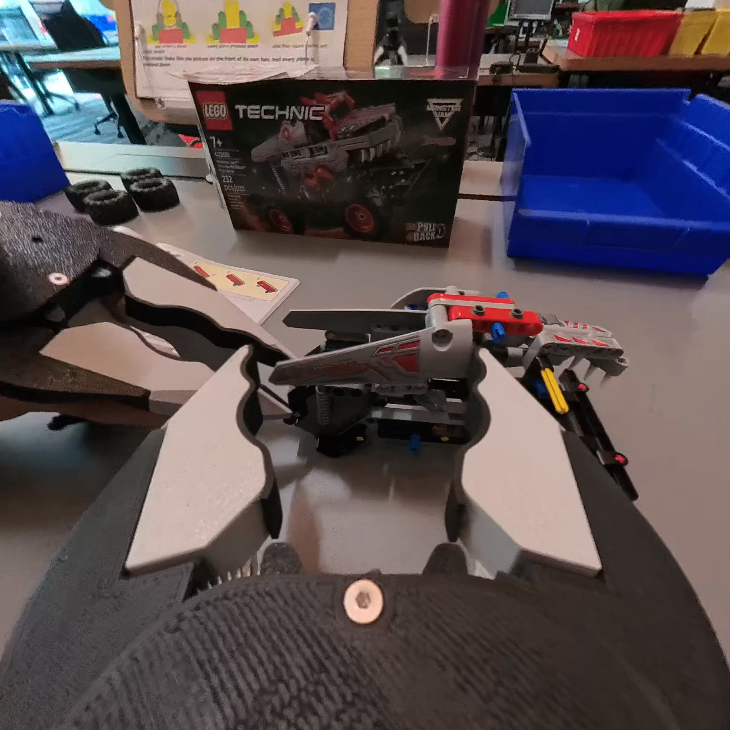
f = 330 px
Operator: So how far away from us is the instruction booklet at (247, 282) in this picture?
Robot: 0.326 m.
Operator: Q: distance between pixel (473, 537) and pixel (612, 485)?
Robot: 0.033 m.
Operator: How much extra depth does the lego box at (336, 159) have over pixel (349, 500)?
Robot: 0.152 m.
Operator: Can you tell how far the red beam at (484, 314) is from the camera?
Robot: 0.138 m.
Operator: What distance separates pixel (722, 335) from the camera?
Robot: 0.261 m.
